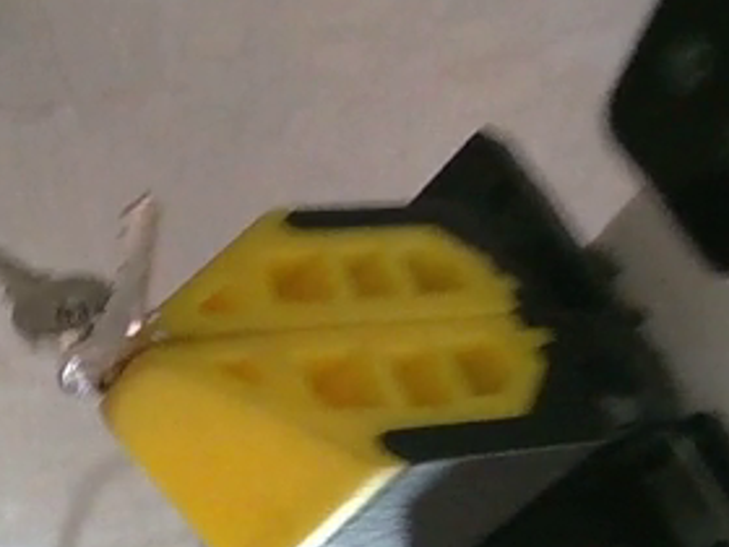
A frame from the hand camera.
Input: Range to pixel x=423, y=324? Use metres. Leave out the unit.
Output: 0.157
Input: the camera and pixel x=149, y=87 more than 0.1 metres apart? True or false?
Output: true
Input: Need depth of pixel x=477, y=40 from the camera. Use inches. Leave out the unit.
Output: 17.9
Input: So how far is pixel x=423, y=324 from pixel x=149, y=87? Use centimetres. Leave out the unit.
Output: 20.9
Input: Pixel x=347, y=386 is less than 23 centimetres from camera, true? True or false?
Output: true
